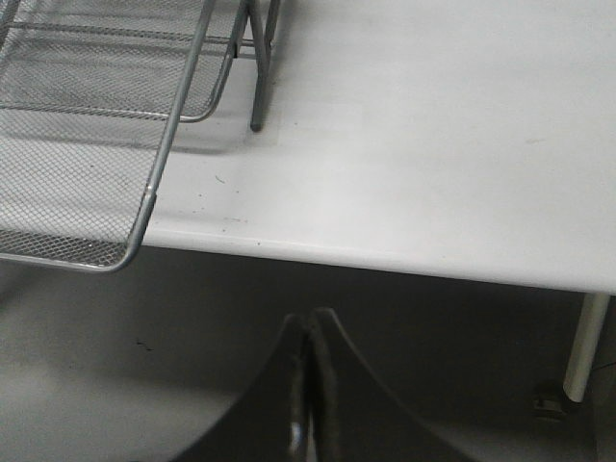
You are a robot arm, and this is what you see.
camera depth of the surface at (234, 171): 41.8 cm.
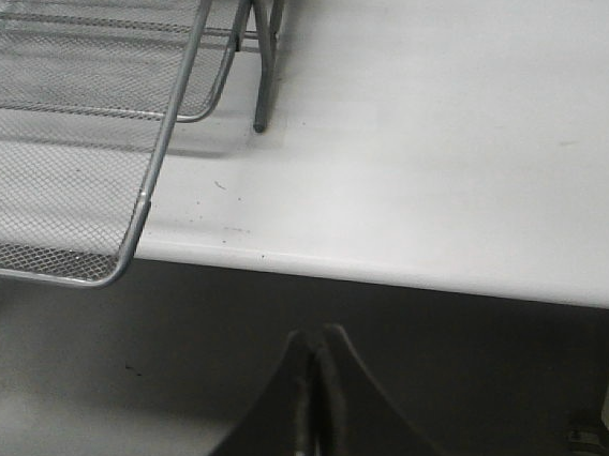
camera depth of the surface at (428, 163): 41.4 cm.
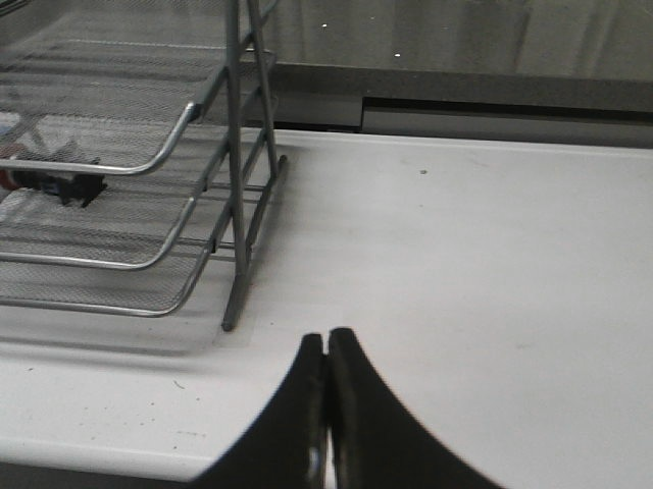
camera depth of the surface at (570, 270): 48.5 cm.
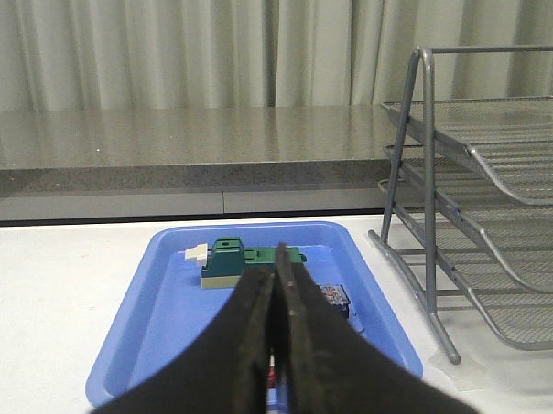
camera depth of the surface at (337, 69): 116.9 cm.
